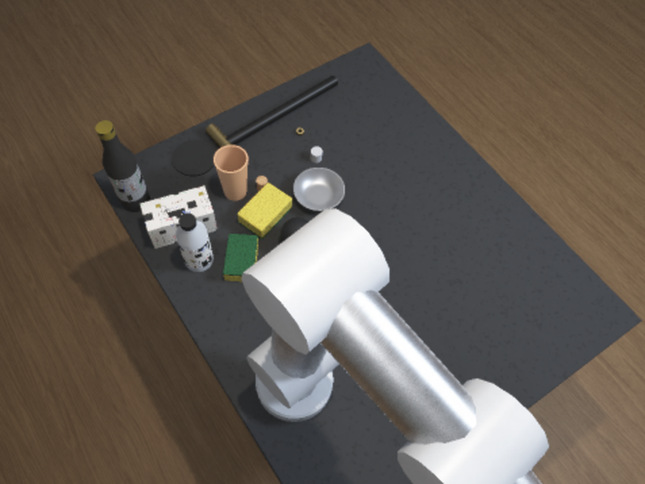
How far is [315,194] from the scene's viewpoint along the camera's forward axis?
1.21m

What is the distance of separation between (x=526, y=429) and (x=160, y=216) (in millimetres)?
772

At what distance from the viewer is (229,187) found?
114.6 centimetres

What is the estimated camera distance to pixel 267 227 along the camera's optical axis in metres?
1.14

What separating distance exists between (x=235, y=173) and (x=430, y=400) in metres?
0.68

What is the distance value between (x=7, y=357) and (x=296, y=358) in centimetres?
138.0

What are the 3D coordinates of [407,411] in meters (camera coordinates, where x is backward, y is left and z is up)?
(-0.554, -0.083, -0.166)

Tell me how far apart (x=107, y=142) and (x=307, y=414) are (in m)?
0.59

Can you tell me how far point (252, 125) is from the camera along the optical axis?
1265 mm

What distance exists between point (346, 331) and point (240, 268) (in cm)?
56.8

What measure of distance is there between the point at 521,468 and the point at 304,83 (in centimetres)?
103.7

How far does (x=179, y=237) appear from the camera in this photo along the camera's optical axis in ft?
3.35

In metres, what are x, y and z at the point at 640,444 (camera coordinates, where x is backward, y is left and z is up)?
(-1.709, -0.946, -0.603)

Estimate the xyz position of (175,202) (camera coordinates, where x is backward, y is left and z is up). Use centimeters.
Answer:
(-110.4, 28.8, 7.8)

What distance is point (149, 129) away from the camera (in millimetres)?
2171

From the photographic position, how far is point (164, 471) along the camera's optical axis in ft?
5.21

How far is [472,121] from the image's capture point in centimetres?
227.8

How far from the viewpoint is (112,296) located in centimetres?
183.5
